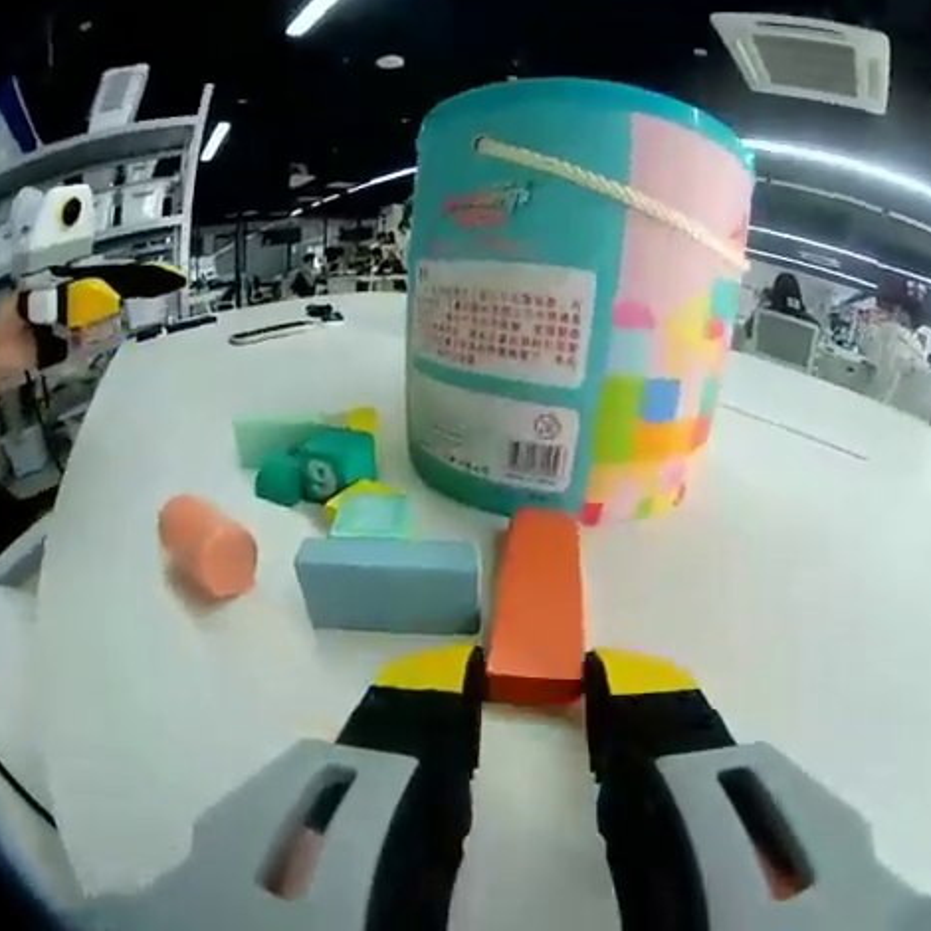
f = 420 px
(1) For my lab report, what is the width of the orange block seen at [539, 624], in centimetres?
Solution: approx. 2.8 cm
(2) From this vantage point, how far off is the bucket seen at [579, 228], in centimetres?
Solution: approx. 13.9 cm
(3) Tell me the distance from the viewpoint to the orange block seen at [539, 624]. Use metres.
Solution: approx. 0.119 m
